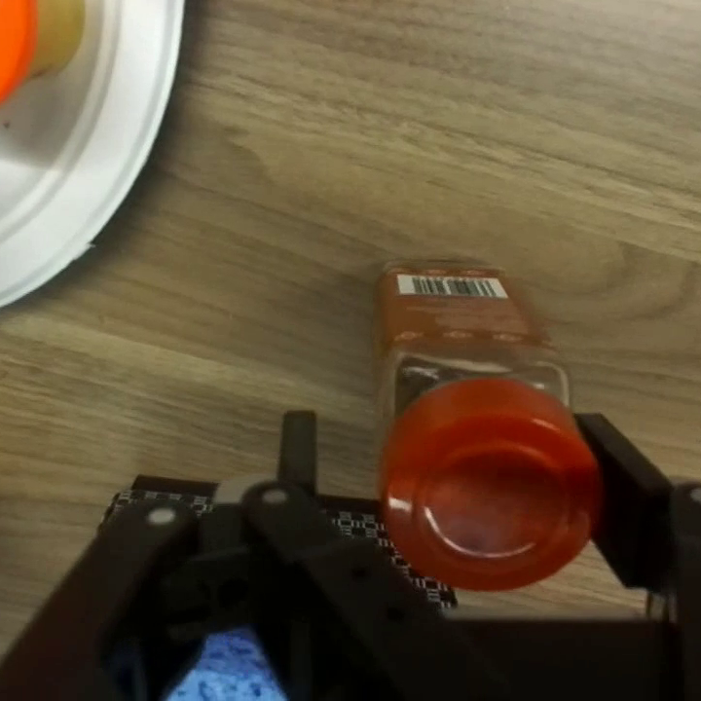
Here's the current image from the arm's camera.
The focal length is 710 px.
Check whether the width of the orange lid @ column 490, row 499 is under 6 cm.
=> Yes
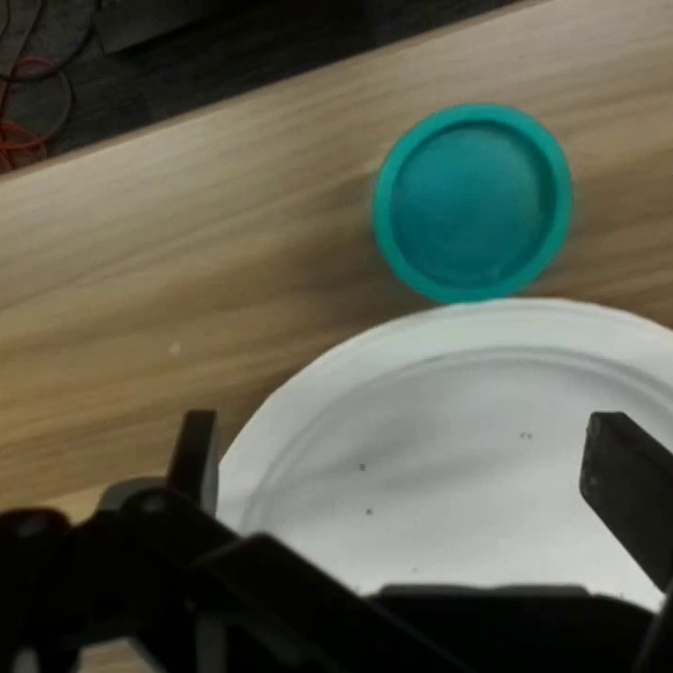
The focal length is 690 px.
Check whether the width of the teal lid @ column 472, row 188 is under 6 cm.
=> Yes
